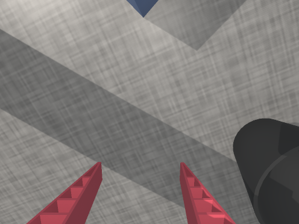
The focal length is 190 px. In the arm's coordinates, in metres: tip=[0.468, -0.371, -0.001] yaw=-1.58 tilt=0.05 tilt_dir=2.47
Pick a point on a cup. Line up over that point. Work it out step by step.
Cup: pixel (298, 182)
Going straight down, the gripper lands at: (146, 137)
Offset right in the image: about 0.151 m
Offset up in the image: about -0.030 m
Image right, in the arm's axes = (cos(yaw), sin(yaw)) = (cos(-1.58), sin(-1.58)) = (-0.009, -1.000)
Image up, in the arm's axes = (-sin(yaw), cos(yaw)) = (1.000, -0.009)
Move = offset right * image right + offset up * image up = 0.151 * (-0.009, -1.000) + (-0.030) * (1.000, -0.009) = (-0.031, -0.151) m
Goal = tip + move = (0.468, -0.371) + (-0.031, -0.151) = (0.437, -0.522) m
Distance to move = sqrt((-0.031)^2 + (-0.151)^2) = 0.154 m
Already lined up (within 0.02 m)? 0.154 >= 0.02, so no
